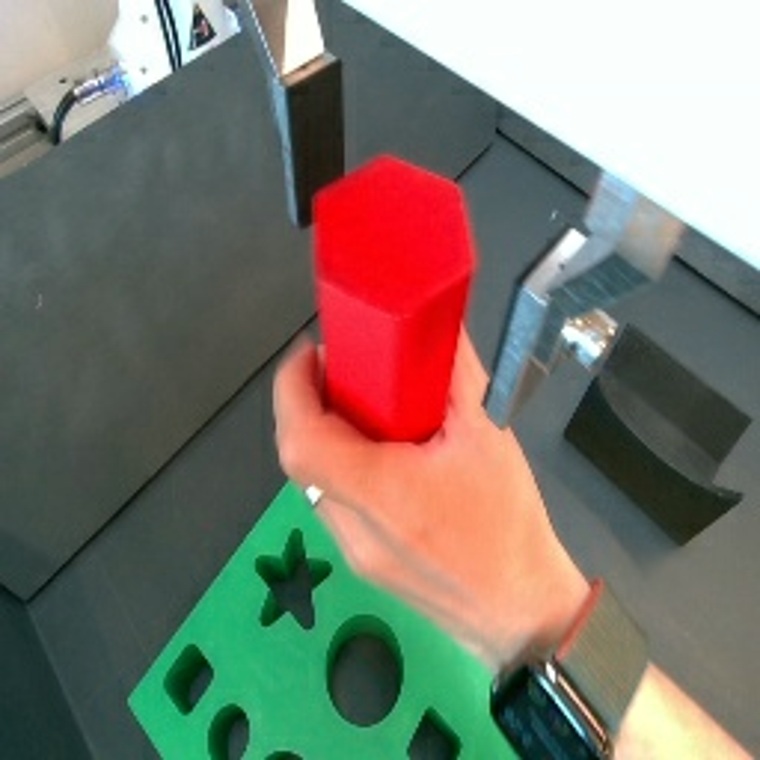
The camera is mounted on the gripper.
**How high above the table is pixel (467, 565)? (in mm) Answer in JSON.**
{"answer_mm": 212}

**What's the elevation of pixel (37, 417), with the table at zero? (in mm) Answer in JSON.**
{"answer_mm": 86}

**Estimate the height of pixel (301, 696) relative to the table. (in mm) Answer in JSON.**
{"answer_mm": 51}

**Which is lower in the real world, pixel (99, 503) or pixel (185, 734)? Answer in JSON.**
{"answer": "pixel (99, 503)"}

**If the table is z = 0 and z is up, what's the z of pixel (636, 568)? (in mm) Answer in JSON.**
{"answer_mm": 0}

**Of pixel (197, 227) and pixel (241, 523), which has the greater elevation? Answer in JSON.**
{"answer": "pixel (197, 227)"}

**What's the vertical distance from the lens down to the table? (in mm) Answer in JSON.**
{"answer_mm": 382}

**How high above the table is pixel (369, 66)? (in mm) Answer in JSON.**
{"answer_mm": 116}

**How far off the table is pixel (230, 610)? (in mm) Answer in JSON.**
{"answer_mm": 50}

